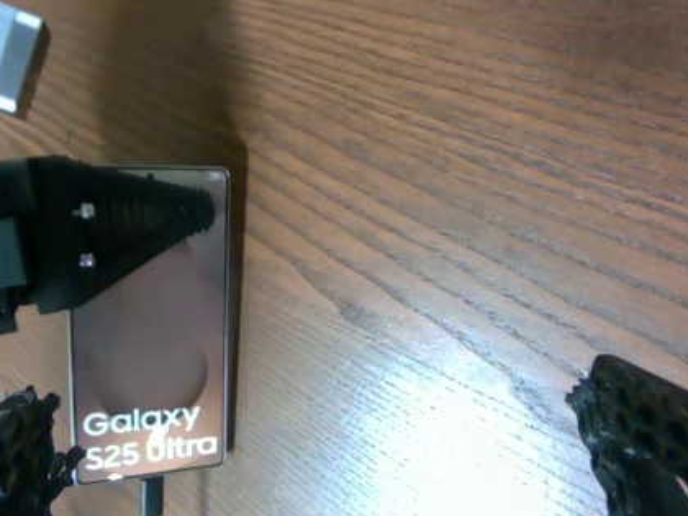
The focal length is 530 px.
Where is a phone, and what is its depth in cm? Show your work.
Pixel: (158, 328)
Endpoints: (69, 324), (231, 324)
Size in pixels = 231 - 69 = 162 px
Actual size ~ 7.8 cm
Depth = focal length * actual size / size in pixels = 530 * 7.8 / 162 = 25.5 cm
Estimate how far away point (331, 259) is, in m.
0.249
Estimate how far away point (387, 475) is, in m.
0.240
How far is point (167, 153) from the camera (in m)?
0.305
